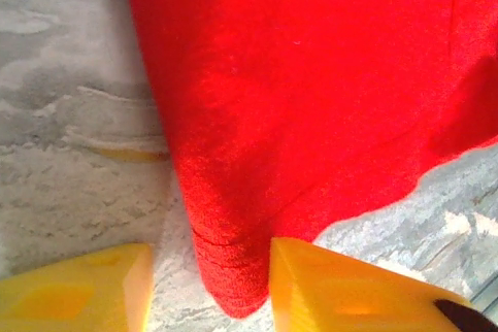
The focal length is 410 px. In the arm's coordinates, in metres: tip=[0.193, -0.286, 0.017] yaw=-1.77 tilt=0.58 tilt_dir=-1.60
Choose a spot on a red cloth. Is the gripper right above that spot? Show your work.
Red cloth: at (328, 8)
Spot straight below the gripper: (203, 255)
Offset right in the image: about 0.033 m
Offset up in the image: about 0.054 m
Image right, in the arm's axes = (cos(yaw), sin(yaw)) = (cos(-1.77), sin(-1.77)) = (-0.198, -0.980)
Image up, in the arm's axes = (-sin(yaw), cos(yaw)) = (0.980, -0.198)
Move = offset right * image right + offset up * image up = 0.033 * (-0.198, -0.980) + 0.054 * (0.980, -0.198) = (0.046, -0.043) m
Goal = tip + move = (0.193, -0.286) + (0.046, -0.043) = (0.239, -0.329) m
Distance to move = sqrt(0.046^2 + (-0.043)^2) = 0.063 m
Lined up (within 0.02 m)? 0.063 >= 0.02, so no
